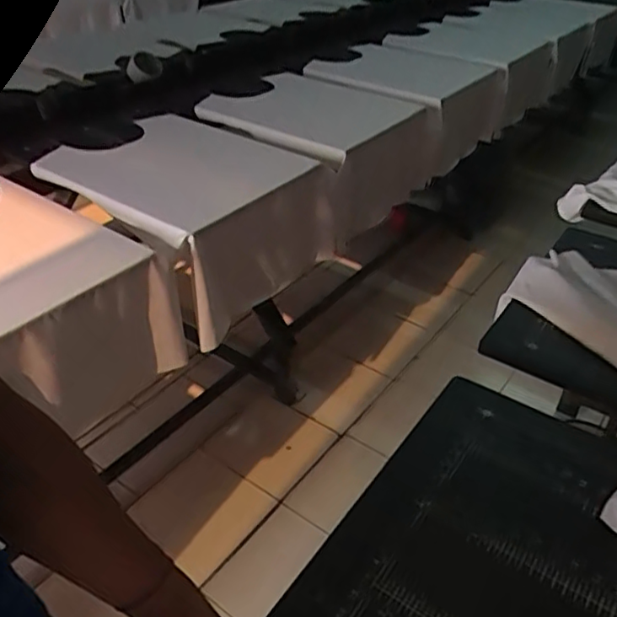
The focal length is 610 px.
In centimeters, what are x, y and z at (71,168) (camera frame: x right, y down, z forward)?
(-54.0, -31.9, 138.8)

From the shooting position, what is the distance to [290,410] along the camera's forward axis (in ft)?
6.57

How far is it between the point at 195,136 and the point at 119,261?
646 mm

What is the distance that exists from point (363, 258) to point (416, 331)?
0.52 meters

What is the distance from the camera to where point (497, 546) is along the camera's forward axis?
577 mm

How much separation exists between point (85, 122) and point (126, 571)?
136.0 centimetres

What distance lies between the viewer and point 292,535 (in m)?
1.66

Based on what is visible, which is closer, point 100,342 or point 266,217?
point 100,342

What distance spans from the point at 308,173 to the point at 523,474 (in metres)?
0.99

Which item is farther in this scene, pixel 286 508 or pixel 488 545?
pixel 286 508

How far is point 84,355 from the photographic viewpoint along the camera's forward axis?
3.488ft

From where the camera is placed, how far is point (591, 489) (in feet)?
2.09

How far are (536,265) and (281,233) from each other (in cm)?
61.0

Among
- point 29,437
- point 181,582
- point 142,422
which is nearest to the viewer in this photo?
point 29,437

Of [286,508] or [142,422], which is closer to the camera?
[286,508]

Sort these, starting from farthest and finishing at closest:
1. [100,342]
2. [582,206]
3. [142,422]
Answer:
[142,422] → [582,206] → [100,342]

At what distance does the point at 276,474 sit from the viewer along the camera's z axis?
1860mm

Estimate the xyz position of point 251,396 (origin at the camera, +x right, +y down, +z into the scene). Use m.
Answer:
(-0.193, 0.299, 2.074)

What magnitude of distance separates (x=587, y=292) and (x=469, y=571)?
507 mm

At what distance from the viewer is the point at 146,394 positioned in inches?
80.61

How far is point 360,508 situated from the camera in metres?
0.60

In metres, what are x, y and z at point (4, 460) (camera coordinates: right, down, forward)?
(-0.236, 0.118, 0.474)

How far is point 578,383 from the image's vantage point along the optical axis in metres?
0.78
